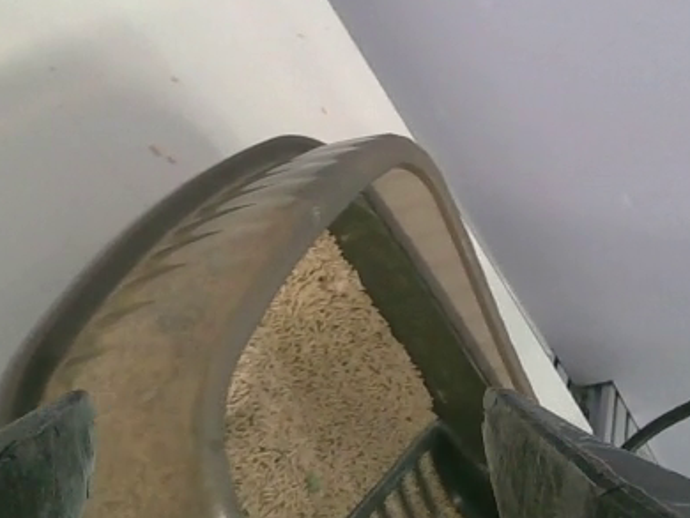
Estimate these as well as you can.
Query: How far is the litter box at (160, 426) from the spot at pixel (303, 2)? No need to be exact.
Result: about 41 centimeters
